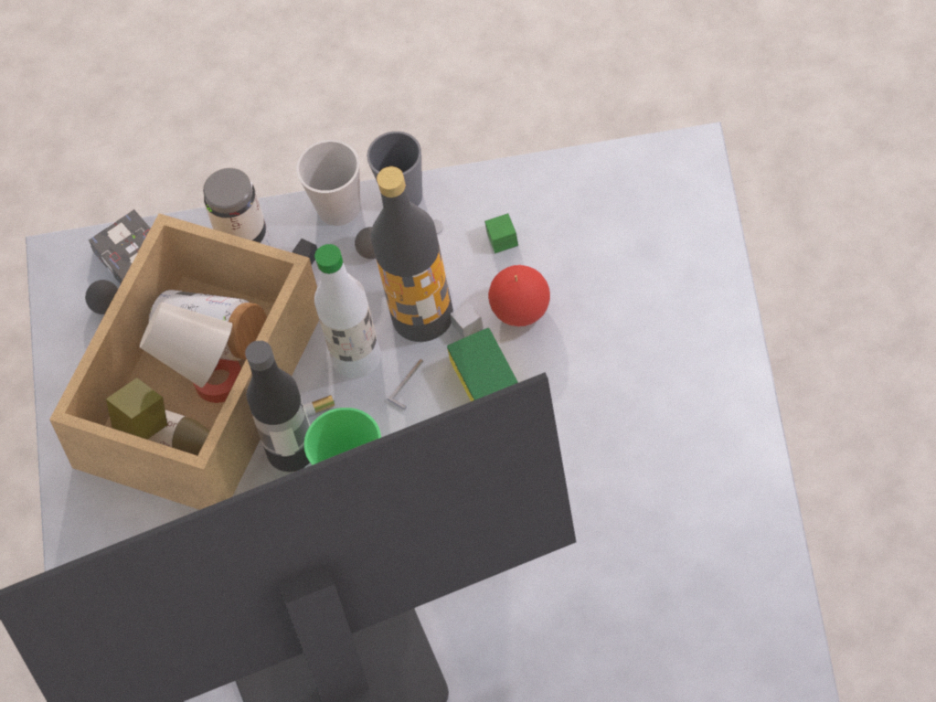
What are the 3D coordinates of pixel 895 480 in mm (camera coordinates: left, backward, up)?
(-641, -4515, -194)

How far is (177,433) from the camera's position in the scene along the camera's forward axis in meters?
3.550

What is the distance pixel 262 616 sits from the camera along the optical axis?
321.9 cm

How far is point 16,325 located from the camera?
15.831ft

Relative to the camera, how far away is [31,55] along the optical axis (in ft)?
16.725

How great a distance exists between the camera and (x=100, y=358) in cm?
354.5

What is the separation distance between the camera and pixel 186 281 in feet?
12.163

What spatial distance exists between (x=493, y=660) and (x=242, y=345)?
487mm

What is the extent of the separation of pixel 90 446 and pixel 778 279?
1535 millimetres

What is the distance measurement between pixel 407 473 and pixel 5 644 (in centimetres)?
161.6

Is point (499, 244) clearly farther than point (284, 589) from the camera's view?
Yes

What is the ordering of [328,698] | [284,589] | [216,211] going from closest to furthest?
[284,589], [328,698], [216,211]

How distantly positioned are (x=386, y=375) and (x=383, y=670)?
1.285 feet

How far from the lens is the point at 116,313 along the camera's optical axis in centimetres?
355.4

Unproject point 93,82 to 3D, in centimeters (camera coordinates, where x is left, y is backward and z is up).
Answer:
(62.9, -505.4, 45.1)

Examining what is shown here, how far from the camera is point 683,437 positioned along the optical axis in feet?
11.565
